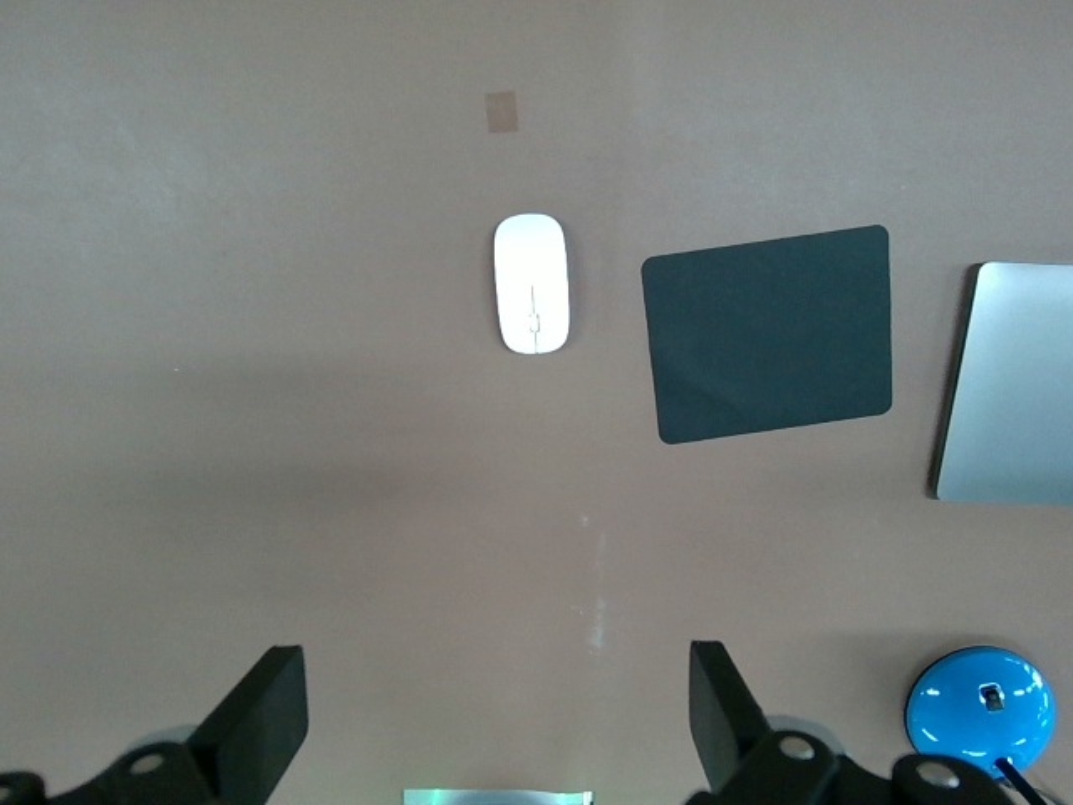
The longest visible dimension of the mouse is 11 cm.
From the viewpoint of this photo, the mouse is 52 cm away.
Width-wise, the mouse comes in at 6 cm.
